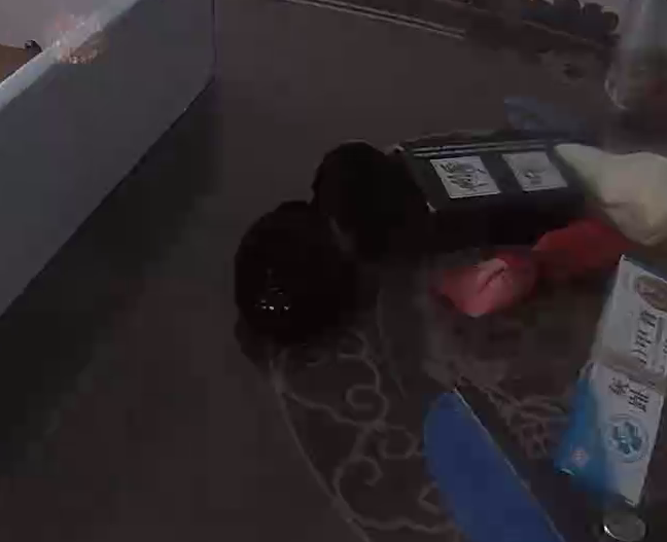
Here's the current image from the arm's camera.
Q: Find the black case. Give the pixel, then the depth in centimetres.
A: (488, 178), 33.5 cm
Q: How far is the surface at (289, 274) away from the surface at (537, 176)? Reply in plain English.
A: Between the surface at (289, 274) and the surface at (537, 176), the distance is 15.8 cm.
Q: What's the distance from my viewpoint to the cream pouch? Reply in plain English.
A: The cream pouch is at a depth of 33.8 cm.
